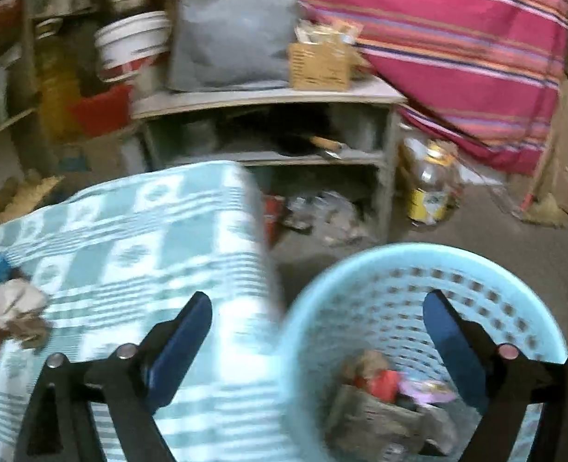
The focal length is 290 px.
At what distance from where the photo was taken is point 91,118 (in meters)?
0.693

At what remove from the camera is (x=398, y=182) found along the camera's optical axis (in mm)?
1081

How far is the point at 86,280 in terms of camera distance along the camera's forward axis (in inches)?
11.70

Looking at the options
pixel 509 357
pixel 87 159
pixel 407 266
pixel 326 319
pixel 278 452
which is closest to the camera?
pixel 509 357

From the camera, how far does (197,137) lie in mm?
861

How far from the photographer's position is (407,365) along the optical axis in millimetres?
354

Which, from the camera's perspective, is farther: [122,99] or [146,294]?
[122,99]

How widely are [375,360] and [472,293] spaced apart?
0.153 m

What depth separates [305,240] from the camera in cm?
105.1

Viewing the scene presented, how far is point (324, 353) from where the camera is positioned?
262mm

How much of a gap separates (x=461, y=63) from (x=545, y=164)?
2.270 ft

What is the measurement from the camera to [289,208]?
0.984m

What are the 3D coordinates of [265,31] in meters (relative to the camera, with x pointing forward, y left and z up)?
(0.633, 0.065, 0.531)

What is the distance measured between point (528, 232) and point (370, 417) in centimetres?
119.5

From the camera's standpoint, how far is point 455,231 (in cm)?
100.7

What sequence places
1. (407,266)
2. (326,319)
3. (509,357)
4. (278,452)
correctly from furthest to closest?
(407,266)
(326,319)
(278,452)
(509,357)

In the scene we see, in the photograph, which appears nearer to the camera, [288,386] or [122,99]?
[288,386]

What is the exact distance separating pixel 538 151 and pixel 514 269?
2.277 feet

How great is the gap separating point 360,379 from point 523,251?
40.54 inches

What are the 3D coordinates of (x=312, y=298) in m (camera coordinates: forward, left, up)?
(0.226, -0.022, -0.055)

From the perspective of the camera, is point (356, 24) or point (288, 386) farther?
point (356, 24)

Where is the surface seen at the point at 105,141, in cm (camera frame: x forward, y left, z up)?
(67.0, 51.6, 23.9)

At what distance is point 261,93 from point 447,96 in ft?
2.407
